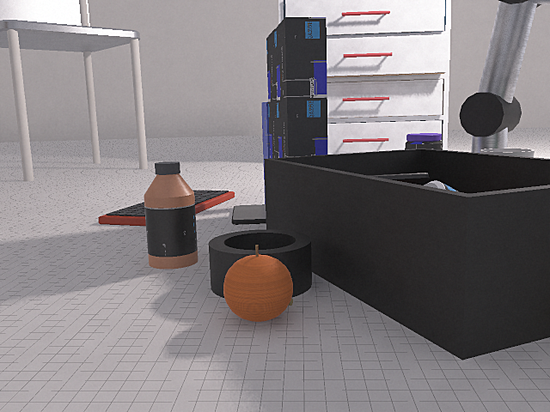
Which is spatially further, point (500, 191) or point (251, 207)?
point (251, 207)

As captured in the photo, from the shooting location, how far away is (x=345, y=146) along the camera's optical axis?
6.029ft

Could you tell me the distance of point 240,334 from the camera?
440 mm

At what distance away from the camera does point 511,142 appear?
100.52 inches

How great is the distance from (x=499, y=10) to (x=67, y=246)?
0.847 metres

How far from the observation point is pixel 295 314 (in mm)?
479

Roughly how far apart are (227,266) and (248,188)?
0.776 m

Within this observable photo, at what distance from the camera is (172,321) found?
472 millimetres

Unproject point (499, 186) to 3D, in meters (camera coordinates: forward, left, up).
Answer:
(0.659, -0.280, 0.024)

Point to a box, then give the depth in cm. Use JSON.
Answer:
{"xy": [297, 87], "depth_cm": 75.0}

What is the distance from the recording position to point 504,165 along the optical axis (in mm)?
648

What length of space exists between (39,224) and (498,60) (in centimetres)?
87.9

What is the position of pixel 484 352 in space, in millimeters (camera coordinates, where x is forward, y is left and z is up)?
(391, -155, -108)

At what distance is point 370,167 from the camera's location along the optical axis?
763 millimetres

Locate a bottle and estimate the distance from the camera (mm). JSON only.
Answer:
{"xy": [170, 219], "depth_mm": 622}

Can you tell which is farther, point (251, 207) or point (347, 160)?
point (251, 207)

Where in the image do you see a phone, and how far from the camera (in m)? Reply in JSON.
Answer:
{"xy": [249, 215], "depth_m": 0.908}

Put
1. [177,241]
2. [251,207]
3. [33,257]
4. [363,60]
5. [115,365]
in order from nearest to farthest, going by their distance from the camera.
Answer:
[115,365], [177,241], [33,257], [251,207], [363,60]

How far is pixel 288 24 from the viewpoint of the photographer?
0.733 m

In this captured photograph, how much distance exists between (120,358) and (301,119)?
17.97 inches
